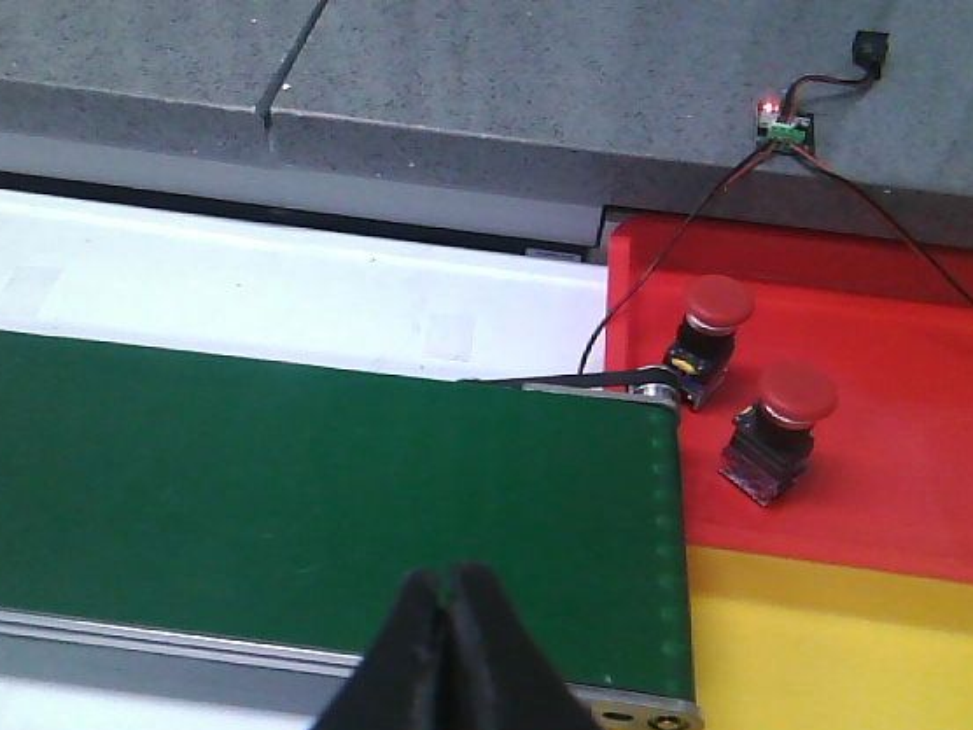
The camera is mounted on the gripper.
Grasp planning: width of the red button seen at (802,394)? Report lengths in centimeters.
3.4
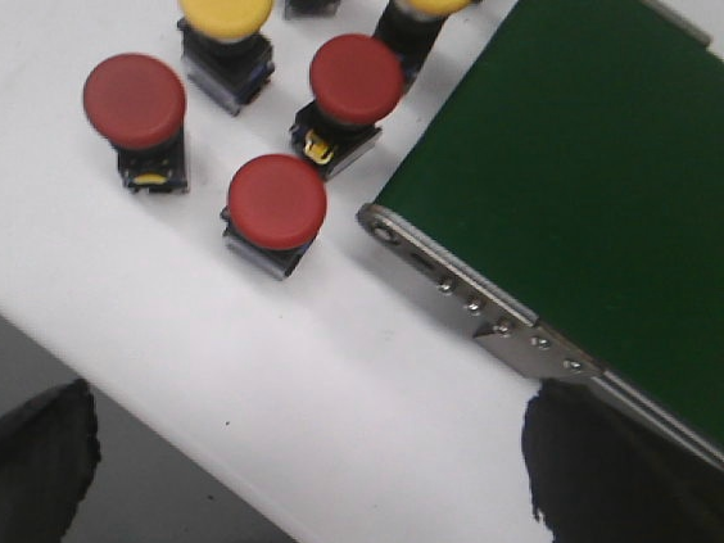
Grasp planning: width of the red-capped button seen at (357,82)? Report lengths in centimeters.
3.7
